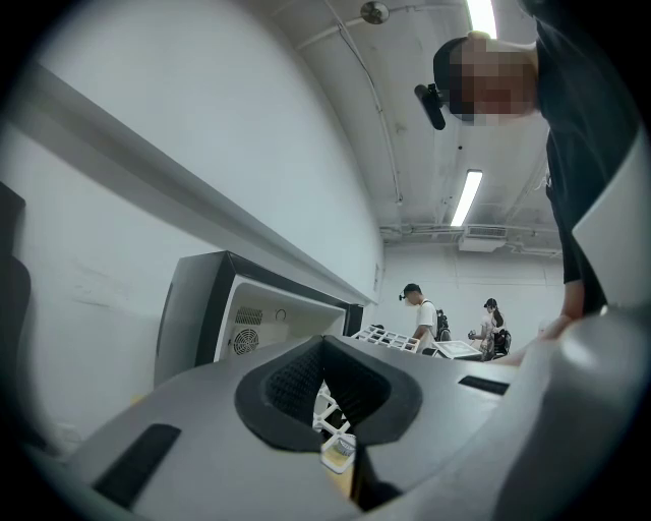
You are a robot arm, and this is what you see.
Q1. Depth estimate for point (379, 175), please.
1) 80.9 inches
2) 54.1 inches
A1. 1

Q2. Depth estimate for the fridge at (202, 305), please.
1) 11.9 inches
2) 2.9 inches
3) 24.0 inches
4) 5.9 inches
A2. 4

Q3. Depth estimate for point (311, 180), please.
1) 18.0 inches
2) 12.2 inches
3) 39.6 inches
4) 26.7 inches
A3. 3

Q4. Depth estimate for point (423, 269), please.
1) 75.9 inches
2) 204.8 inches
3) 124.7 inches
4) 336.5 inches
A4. 3

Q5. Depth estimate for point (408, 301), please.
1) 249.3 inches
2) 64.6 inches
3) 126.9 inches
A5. 2

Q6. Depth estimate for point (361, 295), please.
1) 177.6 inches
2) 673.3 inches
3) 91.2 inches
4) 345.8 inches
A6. 3

